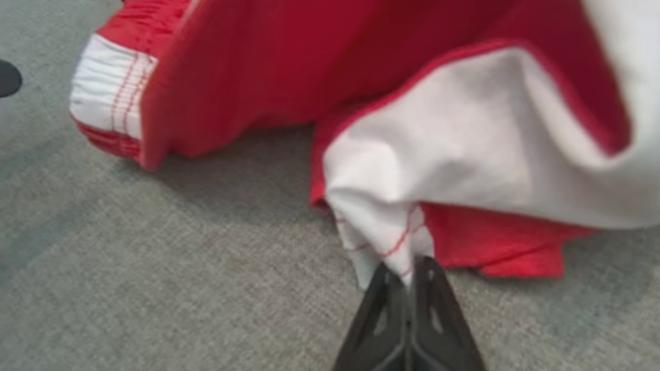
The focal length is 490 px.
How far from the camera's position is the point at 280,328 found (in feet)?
0.38

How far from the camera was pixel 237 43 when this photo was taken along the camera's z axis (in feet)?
0.37

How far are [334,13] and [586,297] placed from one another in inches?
3.25

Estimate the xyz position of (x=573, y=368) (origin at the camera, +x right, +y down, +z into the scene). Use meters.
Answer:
(0.051, 0.038, 0.094)

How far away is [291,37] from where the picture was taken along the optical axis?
0.11 m

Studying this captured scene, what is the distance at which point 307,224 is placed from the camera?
137 mm

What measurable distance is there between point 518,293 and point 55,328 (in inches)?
4.82

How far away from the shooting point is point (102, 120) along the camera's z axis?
0.15m

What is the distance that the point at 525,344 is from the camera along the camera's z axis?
99mm

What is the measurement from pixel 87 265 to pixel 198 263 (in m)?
0.04

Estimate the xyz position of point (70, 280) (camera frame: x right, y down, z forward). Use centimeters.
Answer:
(-7.5, 2.8, 15.0)

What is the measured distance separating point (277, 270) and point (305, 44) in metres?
0.06

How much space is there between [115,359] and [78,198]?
0.07 meters

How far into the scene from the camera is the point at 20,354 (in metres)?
0.14

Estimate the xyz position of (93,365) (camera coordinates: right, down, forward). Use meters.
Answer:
(-0.059, 0.045, 0.126)

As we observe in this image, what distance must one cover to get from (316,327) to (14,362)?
8.4 centimetres

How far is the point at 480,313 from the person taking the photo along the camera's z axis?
0.11 m

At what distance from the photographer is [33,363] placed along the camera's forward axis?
0.13 meters
